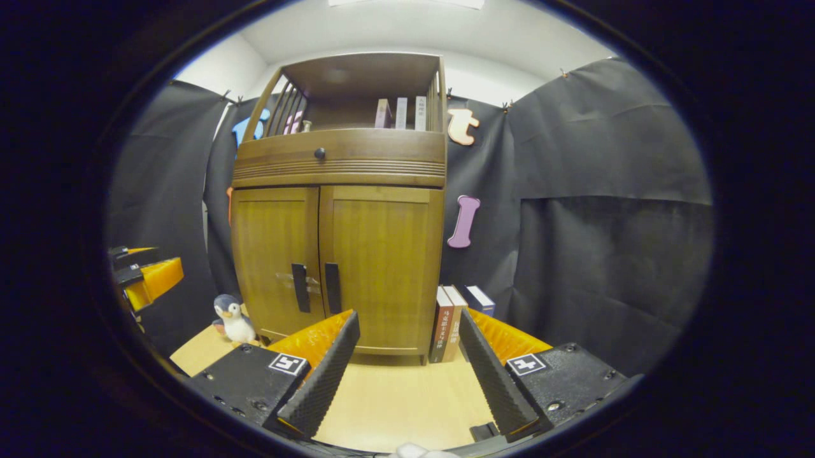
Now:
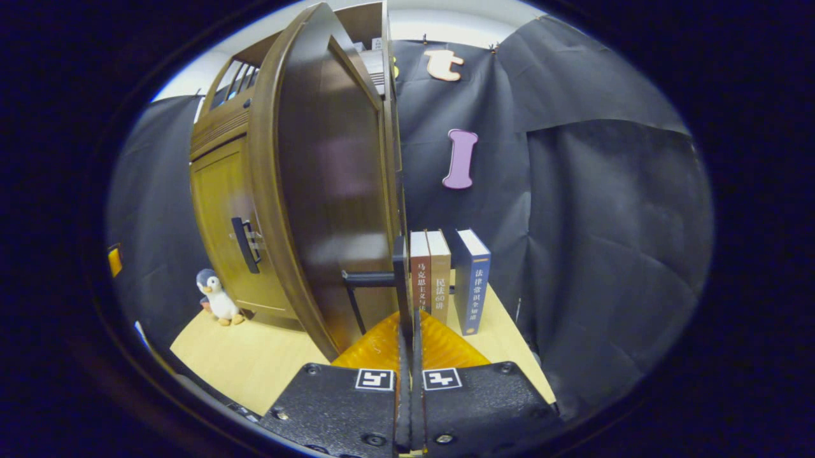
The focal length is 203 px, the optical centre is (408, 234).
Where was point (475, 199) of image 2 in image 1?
[471, 256]
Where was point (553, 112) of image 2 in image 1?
[548, 186]
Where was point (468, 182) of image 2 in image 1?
[468, 242]
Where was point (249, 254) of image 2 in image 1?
[305, 295]
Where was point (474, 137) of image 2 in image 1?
[477, 203]
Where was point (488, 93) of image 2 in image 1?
[494, 157]
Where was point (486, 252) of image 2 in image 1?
[492, 303]
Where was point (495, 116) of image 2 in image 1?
[497, 181]
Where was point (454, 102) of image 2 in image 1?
[465, 167]
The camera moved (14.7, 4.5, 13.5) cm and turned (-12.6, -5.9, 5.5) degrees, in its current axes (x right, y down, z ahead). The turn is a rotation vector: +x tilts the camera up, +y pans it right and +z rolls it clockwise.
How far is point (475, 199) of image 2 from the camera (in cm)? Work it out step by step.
Same point in image 1: (471, 256)
Lens distortion: small
Without the rotation = (471, 256) rotated by (12.6, 5.9, -5.5) degrees = (495, 204)
Disparity in x = 495 - 475 = 20 px
Pixels from centre = 495 - 408 = 87 px
Depth = (focal length * move right - pixels from centre * move ahead) / disparity = (203 * 14.7 - 87 * 13.5) / 20 = (2984.1 - 1174.5) / 20 = 1809.6 / 20 = 90.5 cm
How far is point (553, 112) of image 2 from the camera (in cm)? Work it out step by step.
Same point in image 1: (548, 186)
Lens distortion: too large to triangulate
Estimated depth: about 47.3 cm
